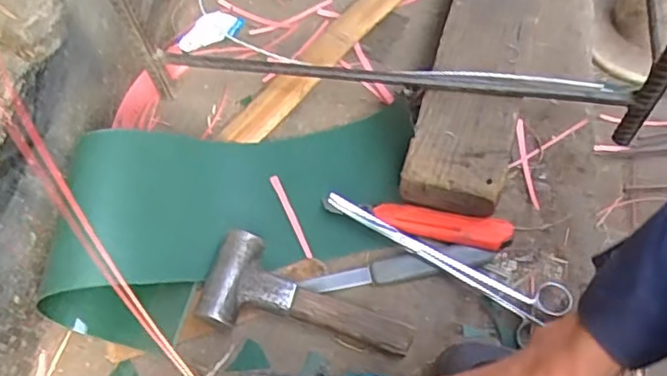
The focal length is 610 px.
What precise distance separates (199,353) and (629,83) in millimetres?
729

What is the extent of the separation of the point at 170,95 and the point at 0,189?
250 mm

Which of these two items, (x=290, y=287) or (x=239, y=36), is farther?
(x=239, y=36)

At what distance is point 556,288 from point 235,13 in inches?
19.76

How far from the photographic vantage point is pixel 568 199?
2.047ft

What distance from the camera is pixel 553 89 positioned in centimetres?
59.4

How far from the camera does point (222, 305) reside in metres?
0.553

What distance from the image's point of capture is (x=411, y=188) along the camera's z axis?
594 millimetres

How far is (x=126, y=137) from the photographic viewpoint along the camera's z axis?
588mm

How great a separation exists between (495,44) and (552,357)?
376mm

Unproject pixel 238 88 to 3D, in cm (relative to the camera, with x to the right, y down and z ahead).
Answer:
(-11.2, -11.7, 71.4)

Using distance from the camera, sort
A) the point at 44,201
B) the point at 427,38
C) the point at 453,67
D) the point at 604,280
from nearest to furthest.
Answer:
the point at 604,280, the point at 44,201, the point at 453,67, the point at 427,38

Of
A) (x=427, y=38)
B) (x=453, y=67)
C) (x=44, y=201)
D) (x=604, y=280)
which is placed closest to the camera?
(x=604, y=280)

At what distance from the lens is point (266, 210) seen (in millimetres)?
634

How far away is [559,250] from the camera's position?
59.9 cm

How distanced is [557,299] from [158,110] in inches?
18.86

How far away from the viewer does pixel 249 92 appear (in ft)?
2.331

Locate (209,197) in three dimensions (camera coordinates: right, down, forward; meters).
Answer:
(-0.127, 0.010, 0.620)

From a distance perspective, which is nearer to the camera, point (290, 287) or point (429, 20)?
point (290, 287)

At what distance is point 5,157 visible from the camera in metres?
0.511

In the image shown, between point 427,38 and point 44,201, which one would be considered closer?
point 44,201

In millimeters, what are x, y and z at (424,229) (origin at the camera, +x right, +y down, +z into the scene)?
(90, 40, 598)

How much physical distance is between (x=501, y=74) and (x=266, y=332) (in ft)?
1.123
